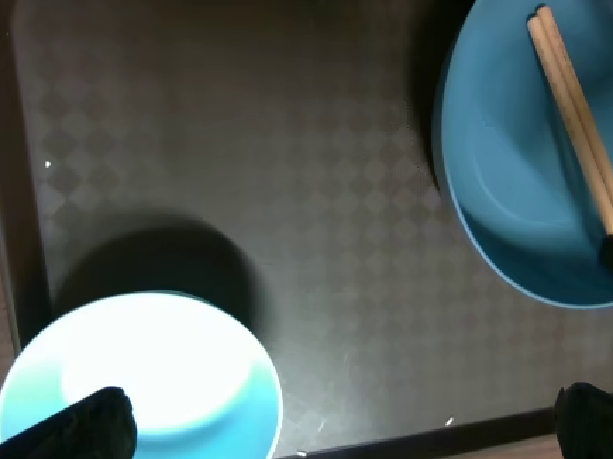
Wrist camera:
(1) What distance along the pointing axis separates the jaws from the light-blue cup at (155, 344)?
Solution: 12.3 cm in the pointing direction.
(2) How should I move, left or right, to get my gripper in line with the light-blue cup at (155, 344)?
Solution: For the light-blue cup at (155, 344), it's left.
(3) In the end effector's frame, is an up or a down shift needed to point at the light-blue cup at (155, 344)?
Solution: Move down.
